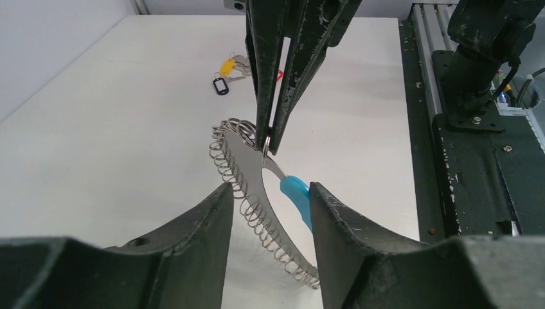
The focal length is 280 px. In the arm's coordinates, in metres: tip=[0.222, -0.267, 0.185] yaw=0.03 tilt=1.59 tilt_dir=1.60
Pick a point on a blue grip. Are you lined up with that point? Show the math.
Blue grip: at (294, 188)
Where the gripper would land if lowered straight down: (291, 284)
Offset right in the image ≈ 0.012 m
Offset up in the image ≈ 0.007 m
Image right, in the arm's axes = (cos(yaw), sin(yaw)) = (cos(0.03), sin(0.03)) = (1.000, 0.030)
Image up, in the arm's axes = (-sin(yaw), cos(yaw)) = (-0.030, 1.000)
Move = offset right × image right + offset up × image up = 0.012 × (1.000, 0.030) + 0.007 × (-0.030, 1.000) = (0.012, 0.007) m
New position = tip + move = (0.222, -0.267) + (0.012, 0.007) = (0.234, -0.260) m
Length of the move = √(0.012² + 0.007²) = 0.014 m
Lined up (within 0.02 m)? 0.014 < 0.02, so yes
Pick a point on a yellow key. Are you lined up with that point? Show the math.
Yellow key: at (227, 65)
Where the gripper would land if lowered straight down: (291, 284)
Offset right in the image ≈ -0.106 m
Offset up in the image ≈ 0.405 m
Image right, in the arm's axes = (cos(yaw), sin(yaw)) = (cos(0.03), sin(0.03)) = (1.000, 0.030)
Image up, in the arm's axes = (-sin(yaw), cos(yaw)) = (-0.030, 1.000)
Move = offset right × image right + offset up × image up = -0.106 × (1.000, 0.030) + 0.405 × (-0.030, 1.000) = (-0.118, 0.402) m
New position = tip + move = (0.222, -0.267) + (-0.118, 0.402) = (0.104, 0.135) m
Length of the move = √((-0.118)² + 0.402²) = 0.419 m
Lined up (within 0.02 m)? 0.419 ≥ 0.02, so no
